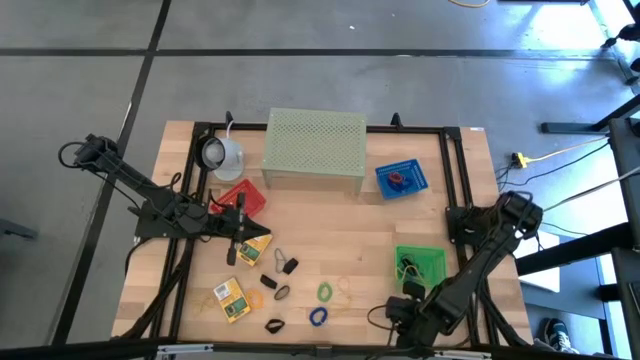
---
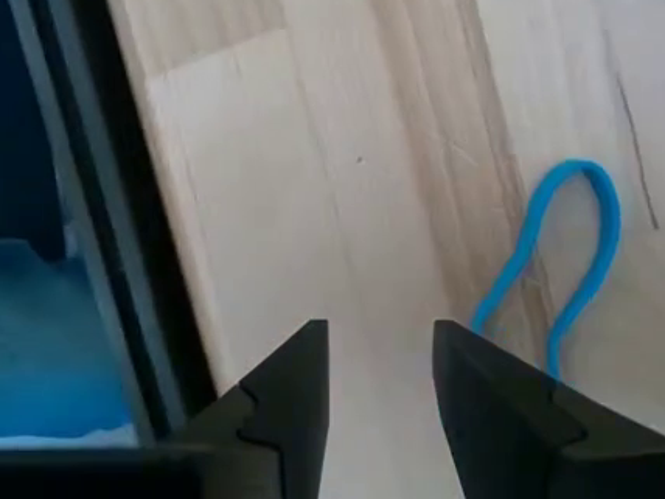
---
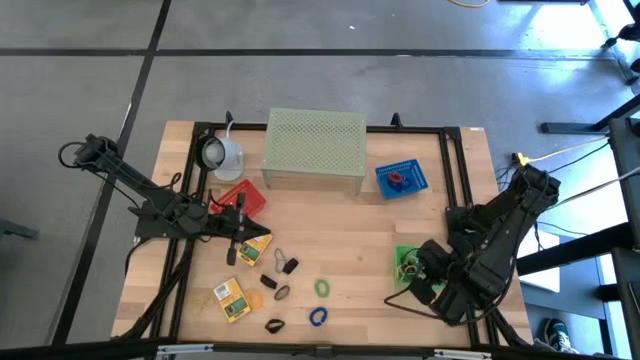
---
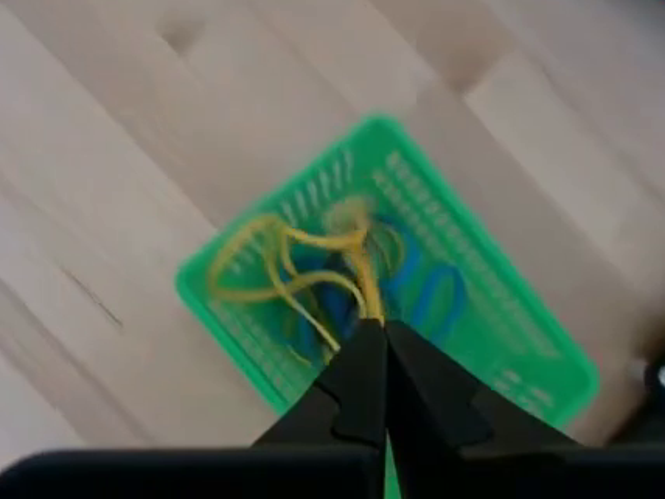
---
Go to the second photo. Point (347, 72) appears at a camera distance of 0.128 m.
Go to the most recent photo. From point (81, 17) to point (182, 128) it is 0.075 m.
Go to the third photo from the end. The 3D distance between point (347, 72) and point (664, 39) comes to 0.072 m.
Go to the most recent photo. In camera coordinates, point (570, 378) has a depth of 0.215 m.
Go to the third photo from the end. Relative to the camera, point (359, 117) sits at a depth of 0.128 m.
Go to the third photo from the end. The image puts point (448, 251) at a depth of 0.126 m.
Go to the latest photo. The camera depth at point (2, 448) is 0.245 m.
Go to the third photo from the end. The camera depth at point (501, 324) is 0.124 m.
